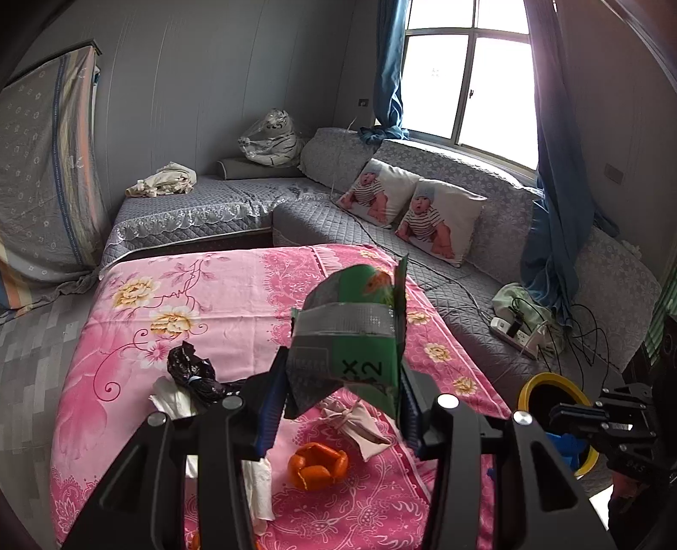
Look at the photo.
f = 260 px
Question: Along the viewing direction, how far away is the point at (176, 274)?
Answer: The point at (176, 274) appears at a camera distance of 0.498 m.

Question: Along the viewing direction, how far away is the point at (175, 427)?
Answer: The point at (175, 427) appears at a camera distance of 0.064 m.

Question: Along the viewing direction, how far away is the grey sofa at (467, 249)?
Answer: The grey sofa at (467, 249) appears at a camera distance of 1.140 m.

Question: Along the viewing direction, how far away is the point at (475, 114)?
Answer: The point at (475, 114) appears at a camera distance of 1.465 m.

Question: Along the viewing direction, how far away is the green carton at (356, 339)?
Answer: The green carton at (356, 339) appears at a camera distance of 0.096 m.

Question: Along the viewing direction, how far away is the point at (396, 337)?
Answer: The point at (396, 337) appears at a camera distance of 0.098 m.

